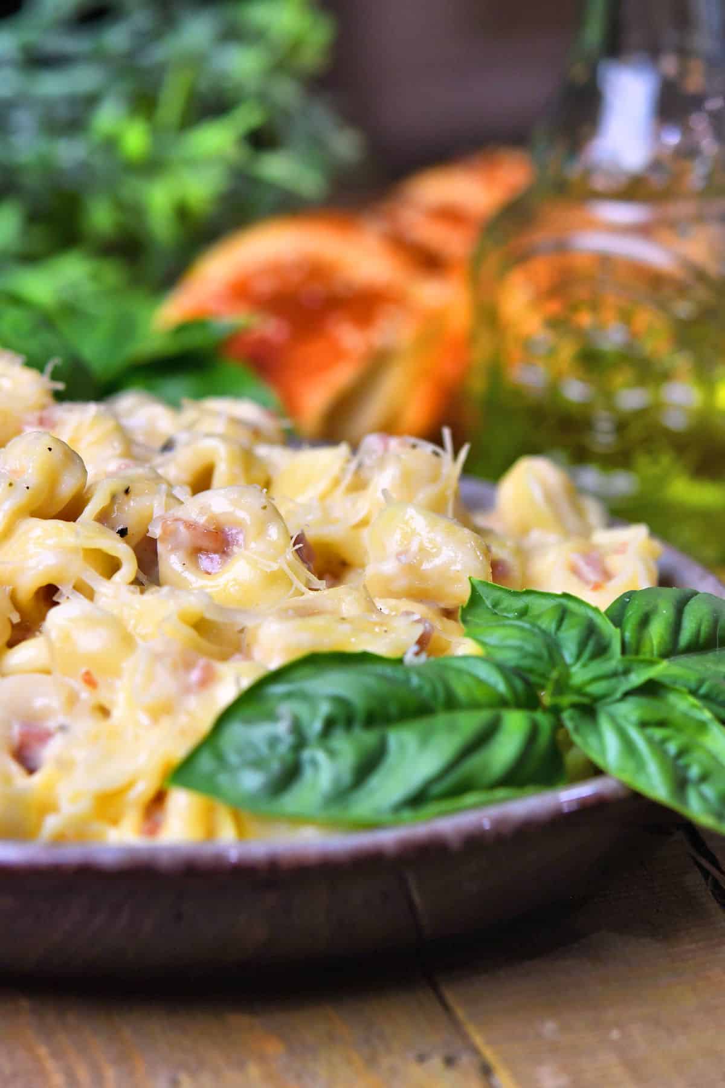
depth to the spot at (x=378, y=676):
28.4 cm
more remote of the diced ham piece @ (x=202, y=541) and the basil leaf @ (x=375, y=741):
the diced ham piece
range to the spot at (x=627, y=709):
28.9 cm
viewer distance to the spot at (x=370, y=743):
27.6 cm
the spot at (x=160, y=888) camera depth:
26.4 cm
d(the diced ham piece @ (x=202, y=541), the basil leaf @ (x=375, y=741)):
6.6 cm
